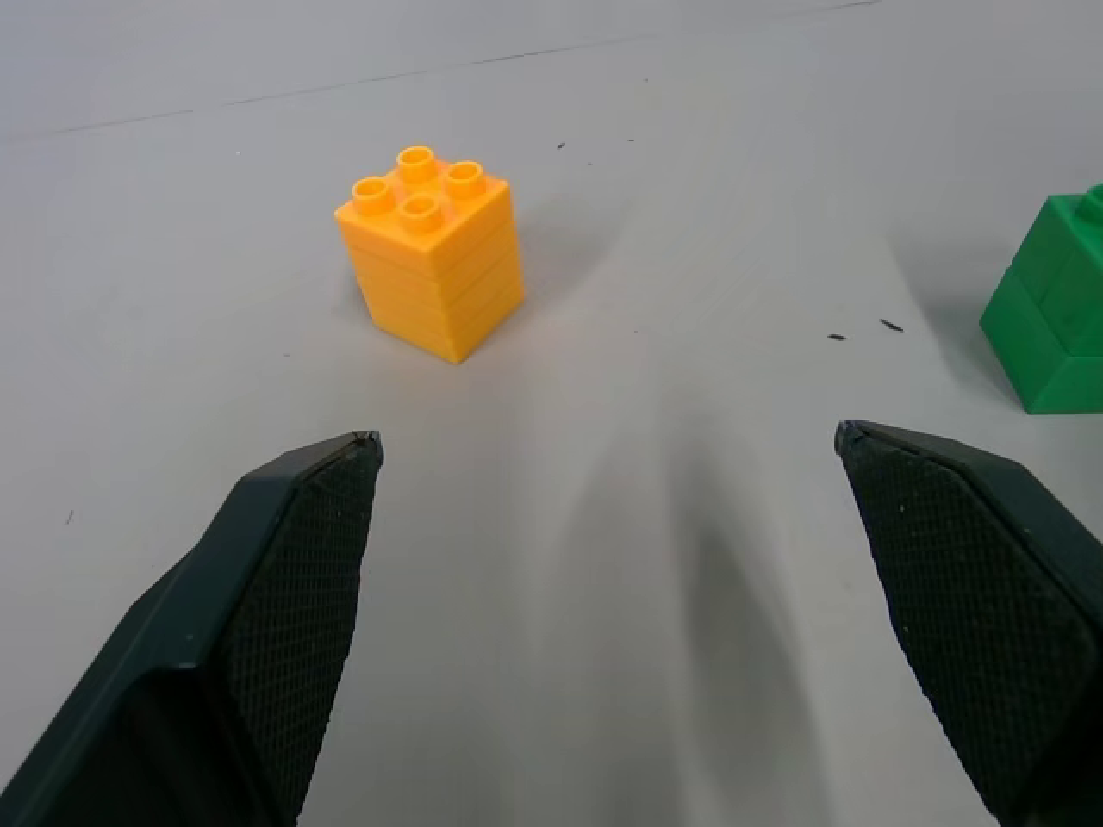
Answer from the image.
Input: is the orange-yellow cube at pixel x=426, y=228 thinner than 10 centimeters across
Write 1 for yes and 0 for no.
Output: 1
